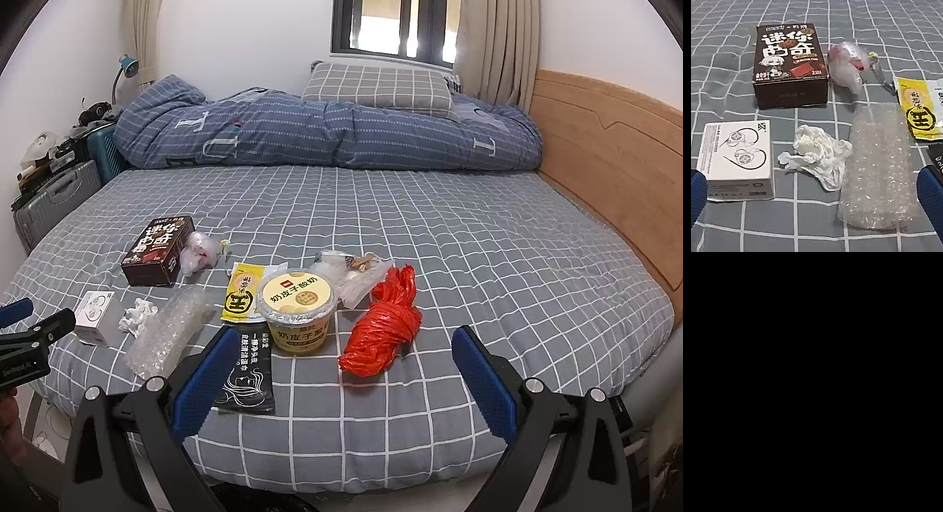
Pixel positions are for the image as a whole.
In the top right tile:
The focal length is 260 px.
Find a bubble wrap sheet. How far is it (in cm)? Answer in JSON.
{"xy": [877, 171], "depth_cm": 22.9}
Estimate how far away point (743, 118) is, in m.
0.310
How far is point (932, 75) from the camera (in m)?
0.384
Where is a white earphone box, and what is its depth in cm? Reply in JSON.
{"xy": [738, 162], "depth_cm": 22.0}
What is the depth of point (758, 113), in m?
0.317
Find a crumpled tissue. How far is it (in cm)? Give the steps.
Pixel: (818, 153)
Edges: (793, 143), (844, 169)
Size in pixels = √((844 − 793)² + (169 − 143)²) = 57 px
Actual size ≈ 5.8 cm
Depth = focal length × actual size ÷ size in pixels = 260 × 5.8 ÷ 57 = 26.5 cm
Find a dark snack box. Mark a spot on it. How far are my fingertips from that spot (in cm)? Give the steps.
Where the fingertips would meet: at (811, 170), depth ≈ 13.1 cm
Dark snack box: at (791, 67), depth ≈ 31.4 cm
Forward = object depth − fingertip depth = 31.4 − 13.1 = 18.3 cm
Right of the fingertips ≈ -2.5 cm
Down from the fingertips ≈ -7.7 cm
Straight-line distance = √(forward² + right² + down²) = √(18.3² + (-2.5)² + (-7.7)²) = 20.0 cm
